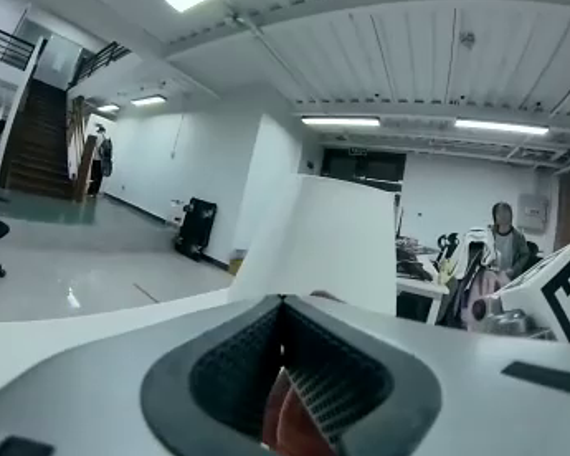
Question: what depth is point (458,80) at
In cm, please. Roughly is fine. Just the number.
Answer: 222

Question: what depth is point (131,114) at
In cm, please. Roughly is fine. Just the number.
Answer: 469

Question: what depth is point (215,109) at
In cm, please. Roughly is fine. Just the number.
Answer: 370

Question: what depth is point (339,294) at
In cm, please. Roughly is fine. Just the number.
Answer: 26

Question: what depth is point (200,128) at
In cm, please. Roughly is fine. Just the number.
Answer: 382

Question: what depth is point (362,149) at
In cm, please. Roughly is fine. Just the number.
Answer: 457

